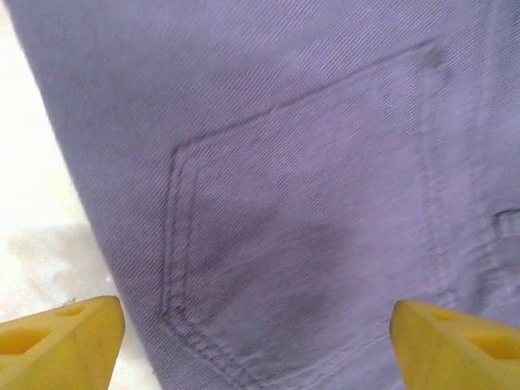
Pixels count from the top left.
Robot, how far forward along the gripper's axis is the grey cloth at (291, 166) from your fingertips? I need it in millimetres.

53

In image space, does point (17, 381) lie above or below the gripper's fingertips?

below

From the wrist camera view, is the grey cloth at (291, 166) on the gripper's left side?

nope

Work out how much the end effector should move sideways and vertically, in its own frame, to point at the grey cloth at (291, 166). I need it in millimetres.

right by 14, up by 26

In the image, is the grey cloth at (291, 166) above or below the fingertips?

above

